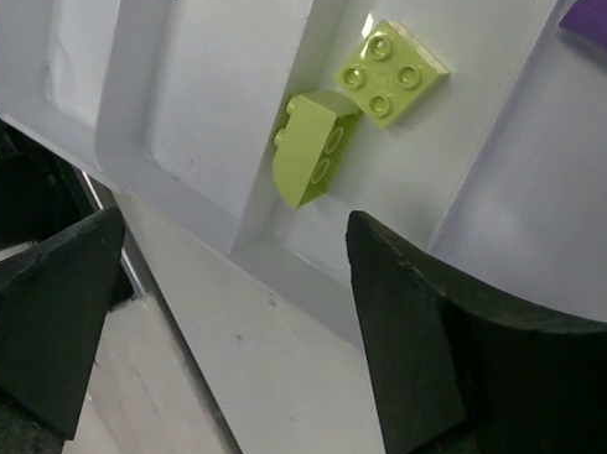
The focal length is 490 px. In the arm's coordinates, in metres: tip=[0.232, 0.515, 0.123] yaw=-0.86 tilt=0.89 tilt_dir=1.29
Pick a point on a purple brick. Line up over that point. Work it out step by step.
Purple brick: at (602, 16)
Going straight down, the gripper lands at: (356, 170)
Gap right in the picture: about 0.088 m
Gap up in the picture: about 0.060 m
Picture right, in the arm's axes = (cos(yaw), sin(yaw)) = (cos(-0.86), sin(-0.86)) = (0.652, -0.758)
Picture up, in the arm's axes = (-sin(yaw), cos(yaw)) = (0.758, 0.652)
Move = gap right * picture right + gap up * picture up = 0.088 * (0.652, -0.758) + 0.060 * (0.758, 0.652) = (0.103, -0.028) m
Goal = tip + move = (0.232, 0.515) + (0.103, -0.028) = (0.335, 0.487) m
Distance to move = sqrt(0.103^2 + (-0.028)^2) = 0.107 m
Lined up before the move (within 0.02 m)? 0.107 >= 0.02, so no
